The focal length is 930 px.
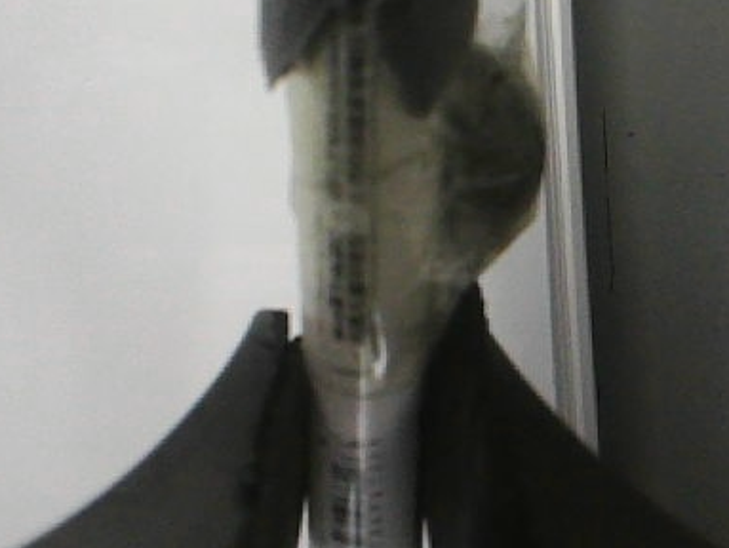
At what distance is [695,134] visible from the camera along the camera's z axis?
1.02 meters

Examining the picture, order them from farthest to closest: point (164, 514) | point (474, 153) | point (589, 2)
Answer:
point (589, 2) > point (474, 153) > point (164, 514)

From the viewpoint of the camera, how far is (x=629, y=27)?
1.06 m

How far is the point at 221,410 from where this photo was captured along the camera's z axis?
96 mm

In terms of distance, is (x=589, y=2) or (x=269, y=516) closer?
(x=269, y=516)

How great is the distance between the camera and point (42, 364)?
0.28 metres

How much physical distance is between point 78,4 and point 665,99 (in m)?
0.88

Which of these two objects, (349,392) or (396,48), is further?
(349,392)

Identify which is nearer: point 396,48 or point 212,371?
point 396,48

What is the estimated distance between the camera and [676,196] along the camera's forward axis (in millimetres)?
1030

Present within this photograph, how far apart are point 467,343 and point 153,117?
0.21 m

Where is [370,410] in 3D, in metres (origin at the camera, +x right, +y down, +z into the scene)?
(0.001, 0.015, 0.106)

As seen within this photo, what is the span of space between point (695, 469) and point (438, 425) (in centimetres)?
98.1

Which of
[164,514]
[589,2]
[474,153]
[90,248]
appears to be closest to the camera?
[164,514]

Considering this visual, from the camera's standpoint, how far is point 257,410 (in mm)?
95

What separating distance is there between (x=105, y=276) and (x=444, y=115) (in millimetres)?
215

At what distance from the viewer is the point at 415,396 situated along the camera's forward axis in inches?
4.21

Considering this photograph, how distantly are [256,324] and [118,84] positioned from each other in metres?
0.19

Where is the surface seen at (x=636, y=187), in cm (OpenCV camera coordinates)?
(30.9, -9.8, 105.3)

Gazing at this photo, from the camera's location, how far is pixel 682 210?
1.03 m

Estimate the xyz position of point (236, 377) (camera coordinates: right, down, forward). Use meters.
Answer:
(-0.014, 0.011, 0.104)

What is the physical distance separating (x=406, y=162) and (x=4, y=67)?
0.718 feet

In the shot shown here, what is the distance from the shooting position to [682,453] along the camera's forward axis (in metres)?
1.02
